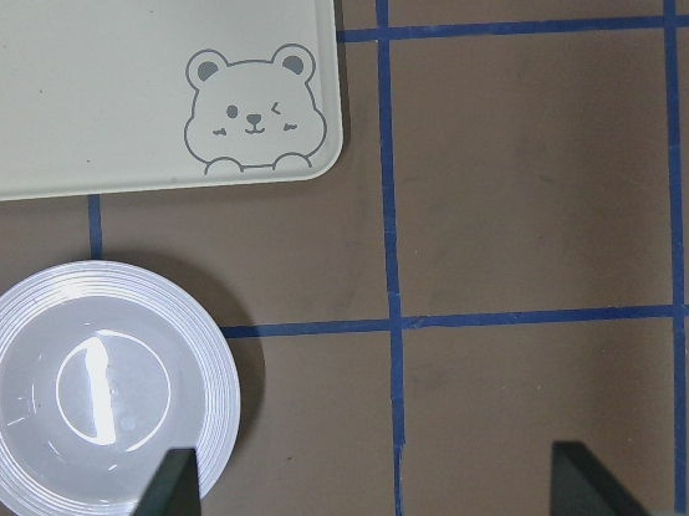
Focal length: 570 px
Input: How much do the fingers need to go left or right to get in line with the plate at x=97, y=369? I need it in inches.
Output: It's 8.0 inches left.
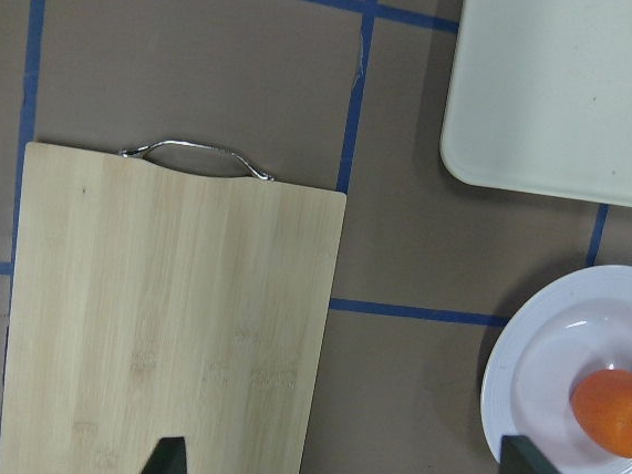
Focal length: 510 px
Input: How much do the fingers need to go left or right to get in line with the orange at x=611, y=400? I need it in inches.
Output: It's 10.1 inches right.
